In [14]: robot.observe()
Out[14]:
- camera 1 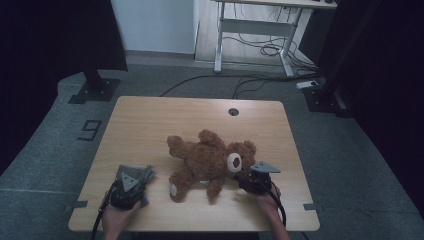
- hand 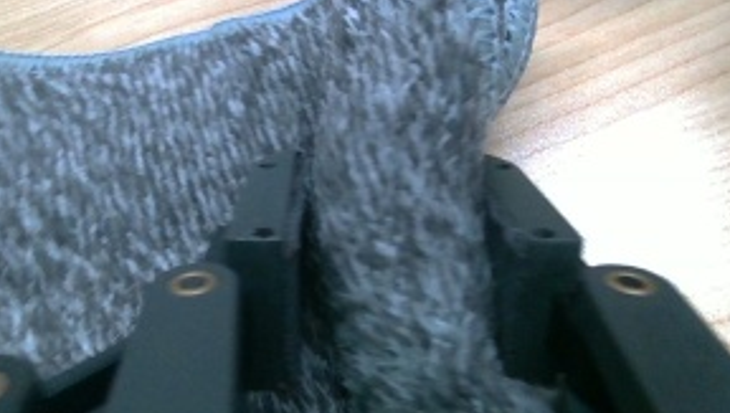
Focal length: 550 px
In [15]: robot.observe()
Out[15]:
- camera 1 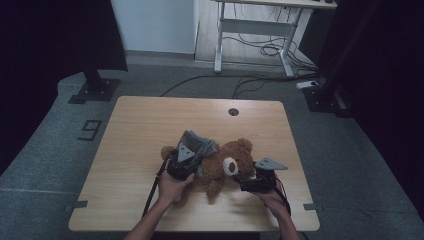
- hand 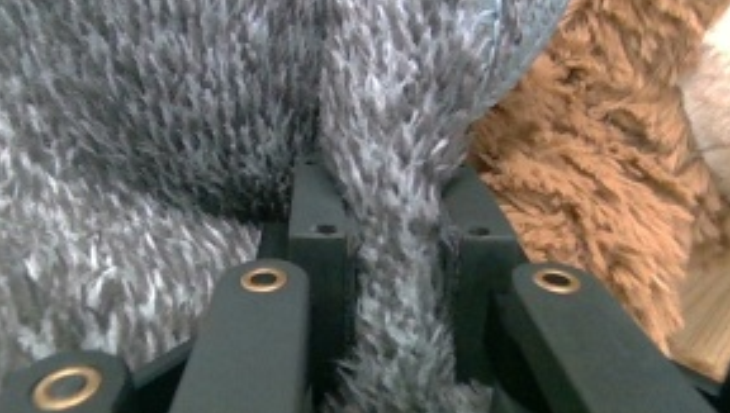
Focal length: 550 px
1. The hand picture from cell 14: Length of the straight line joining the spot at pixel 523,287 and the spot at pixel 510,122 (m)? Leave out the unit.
0.060
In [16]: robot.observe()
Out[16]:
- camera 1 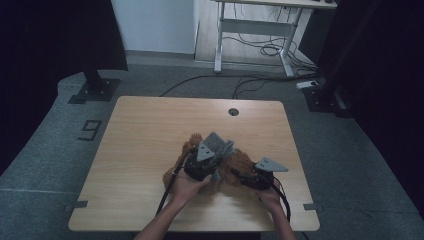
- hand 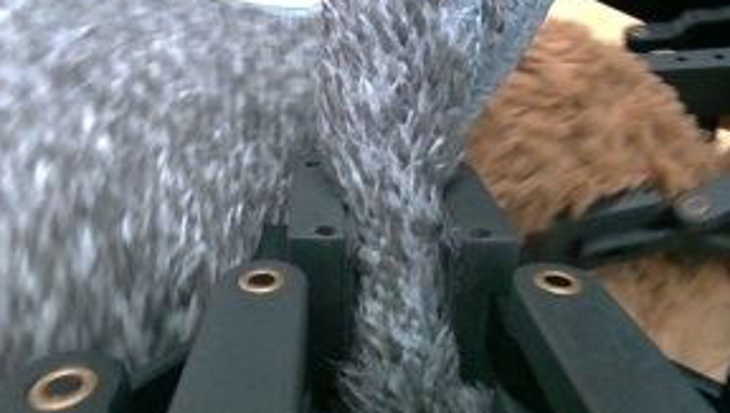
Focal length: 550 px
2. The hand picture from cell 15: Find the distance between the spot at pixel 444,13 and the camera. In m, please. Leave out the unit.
0.093
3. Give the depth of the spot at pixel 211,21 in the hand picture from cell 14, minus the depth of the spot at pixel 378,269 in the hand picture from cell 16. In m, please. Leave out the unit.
0.067
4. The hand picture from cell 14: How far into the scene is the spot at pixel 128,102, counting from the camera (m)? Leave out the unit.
0.128
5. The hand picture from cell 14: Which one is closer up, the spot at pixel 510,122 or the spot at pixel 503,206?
spot at pixel 503,206
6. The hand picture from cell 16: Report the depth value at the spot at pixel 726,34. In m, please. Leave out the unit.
0.187
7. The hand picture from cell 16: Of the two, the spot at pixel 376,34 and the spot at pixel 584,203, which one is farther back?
spot at pixel 584,203
